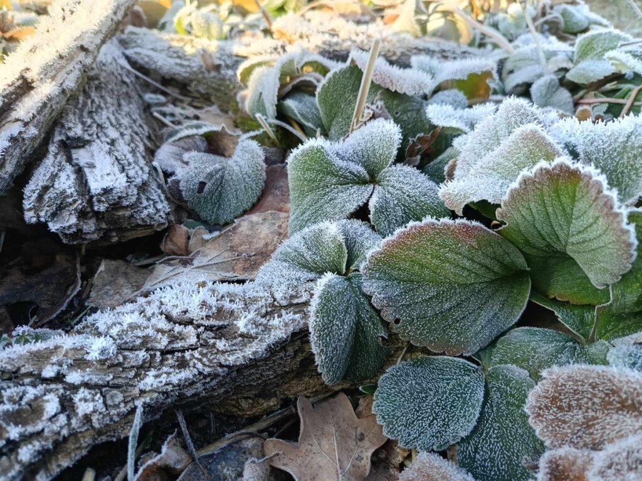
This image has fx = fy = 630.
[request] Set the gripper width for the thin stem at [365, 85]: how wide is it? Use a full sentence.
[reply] The physical width of the thin stem at [365, 85] comes out to 0.4cm.
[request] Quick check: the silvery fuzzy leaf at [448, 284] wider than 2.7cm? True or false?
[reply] True.
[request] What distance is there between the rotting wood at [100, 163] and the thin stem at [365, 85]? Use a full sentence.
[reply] The distance of the rotting wood at [100, 163] from the thin stem at [365, 85] is about 13.7cm.
